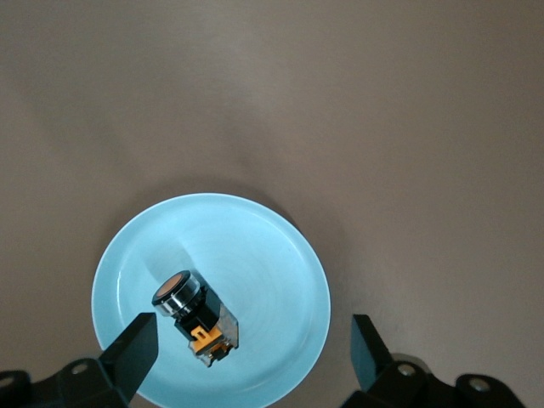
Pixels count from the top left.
Would a move to the left bring the gripper in line with the component @ (184, 297)? Return a boolean.
True
How far is the blue plate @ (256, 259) from where the fingertips are?
10.4 cm.
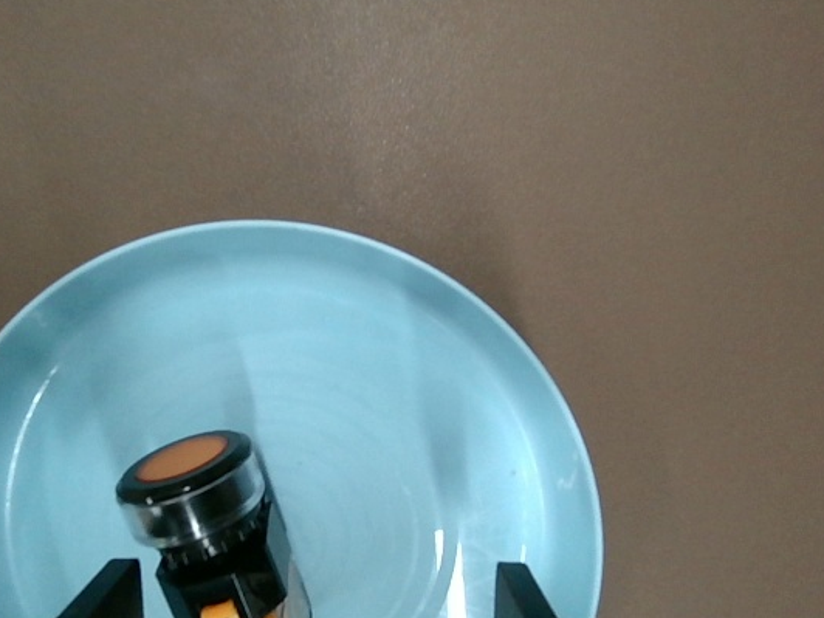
Would a move to the left bring the gripper in line with the blue plate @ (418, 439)? Return a boolean.
False
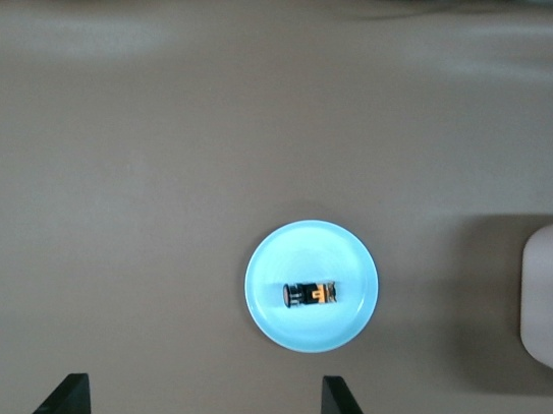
Would a move to the left bring the gripper in line with the blue plate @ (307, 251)? Return a boolean.
False
